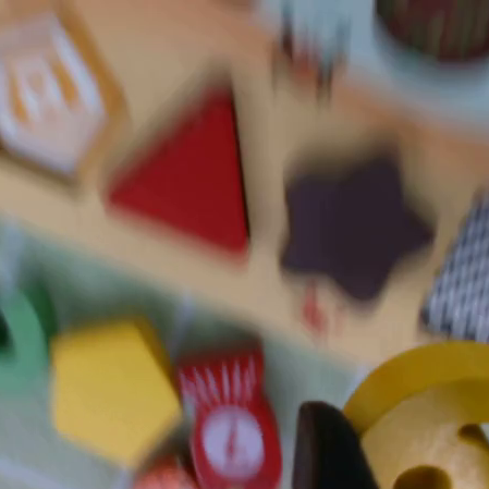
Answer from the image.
**gripper aperture needed for the dark star? Tell me briefly.**
Looks like 33 millimetres.

**At what distance from the camera does the dark star appear? Tell me briefly.**
Maybe 160 millimetres.

